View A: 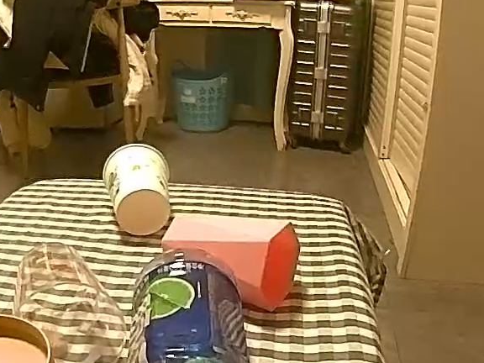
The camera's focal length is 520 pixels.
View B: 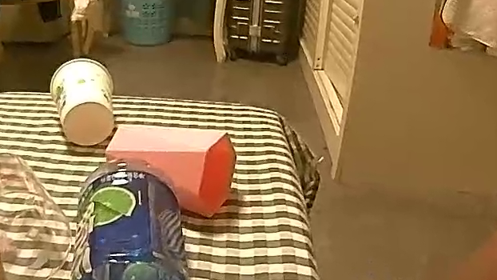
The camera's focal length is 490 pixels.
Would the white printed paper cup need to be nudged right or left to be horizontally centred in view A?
right

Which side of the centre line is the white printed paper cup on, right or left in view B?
left

